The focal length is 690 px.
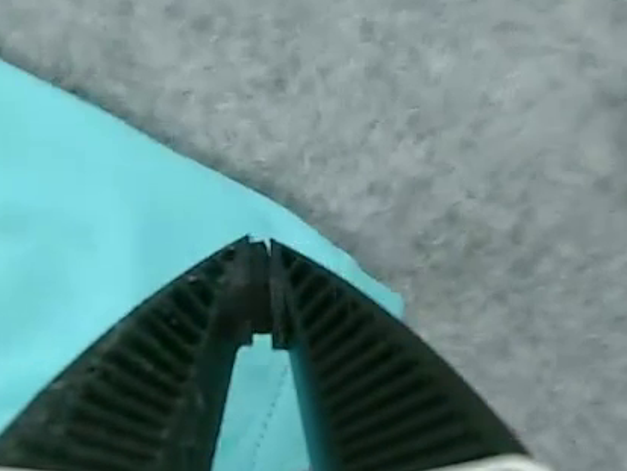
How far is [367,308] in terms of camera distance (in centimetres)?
11.2

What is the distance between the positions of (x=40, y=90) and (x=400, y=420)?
0.438 feet

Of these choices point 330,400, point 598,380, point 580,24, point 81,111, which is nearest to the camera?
point 330,400

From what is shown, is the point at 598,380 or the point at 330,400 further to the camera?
the point at 598,380

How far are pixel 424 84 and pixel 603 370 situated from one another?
119 mm

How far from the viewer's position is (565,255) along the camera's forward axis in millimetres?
226

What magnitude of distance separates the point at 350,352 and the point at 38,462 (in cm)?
4.4

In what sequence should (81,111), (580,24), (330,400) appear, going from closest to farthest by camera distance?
1. (330,400)
2. (81,111)
3. (580,24)

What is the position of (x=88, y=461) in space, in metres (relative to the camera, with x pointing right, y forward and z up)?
(-0.027, 0.084, -0.027)

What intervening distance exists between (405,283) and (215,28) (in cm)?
9.6

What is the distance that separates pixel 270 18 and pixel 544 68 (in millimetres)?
84

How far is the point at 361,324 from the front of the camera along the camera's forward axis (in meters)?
0.109

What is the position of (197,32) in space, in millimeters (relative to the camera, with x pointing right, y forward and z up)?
(-31, 182, 55)

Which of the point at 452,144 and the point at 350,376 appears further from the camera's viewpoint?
the point at 452,144

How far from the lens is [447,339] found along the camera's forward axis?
226 mm

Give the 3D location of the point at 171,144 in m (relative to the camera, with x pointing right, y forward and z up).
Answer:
(-0.039, 0.189, 0.025)

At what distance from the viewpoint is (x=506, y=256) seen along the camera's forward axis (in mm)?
221

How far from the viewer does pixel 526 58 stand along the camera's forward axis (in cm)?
20.4

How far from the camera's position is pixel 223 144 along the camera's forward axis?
0.192 m

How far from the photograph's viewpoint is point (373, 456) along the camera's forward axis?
87 millimetres

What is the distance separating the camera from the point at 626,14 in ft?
0.678

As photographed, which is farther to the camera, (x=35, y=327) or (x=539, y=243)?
(x=539, y=243)

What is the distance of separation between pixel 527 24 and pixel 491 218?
59mm
